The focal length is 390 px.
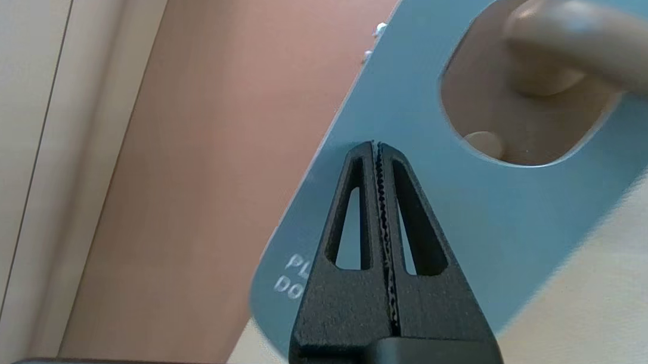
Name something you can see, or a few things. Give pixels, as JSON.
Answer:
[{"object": "flat rounded-oblong door sign", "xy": [490, 209]}]

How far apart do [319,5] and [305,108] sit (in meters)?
0.076

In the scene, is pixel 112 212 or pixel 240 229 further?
pixel 112 212

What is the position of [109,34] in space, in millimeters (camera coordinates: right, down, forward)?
(-201, -138, 361)

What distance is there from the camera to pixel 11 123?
1.123 feet

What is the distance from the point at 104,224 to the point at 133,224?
7.9cm

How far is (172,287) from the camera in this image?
0.431 m

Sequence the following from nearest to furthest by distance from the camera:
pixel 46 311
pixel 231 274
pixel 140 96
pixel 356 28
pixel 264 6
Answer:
pixel 356 28 → pixel 264 6 → pixel 231 274 → pixel 140 96 → pixel 46 311

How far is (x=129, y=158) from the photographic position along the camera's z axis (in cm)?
46.9

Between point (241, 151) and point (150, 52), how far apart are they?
0.181 meters

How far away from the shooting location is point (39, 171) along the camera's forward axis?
0.399m

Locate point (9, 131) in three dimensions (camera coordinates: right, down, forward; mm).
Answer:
(-280, -45, 347)

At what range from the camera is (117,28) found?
14.34 inches

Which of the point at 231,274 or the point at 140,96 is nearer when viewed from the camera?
the point at 231,274

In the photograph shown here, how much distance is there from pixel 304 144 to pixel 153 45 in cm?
24.0

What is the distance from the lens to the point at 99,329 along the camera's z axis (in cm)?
54.4

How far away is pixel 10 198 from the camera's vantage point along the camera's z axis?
39.6cm

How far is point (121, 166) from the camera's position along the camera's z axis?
1.583 feet
